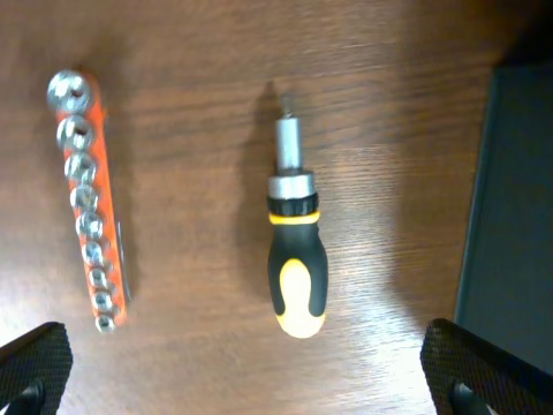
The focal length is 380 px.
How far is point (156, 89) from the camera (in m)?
0.171
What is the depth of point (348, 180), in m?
0.195
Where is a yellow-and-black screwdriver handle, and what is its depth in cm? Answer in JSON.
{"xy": [297, 257], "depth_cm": 17.4}
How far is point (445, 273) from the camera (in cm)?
22.1
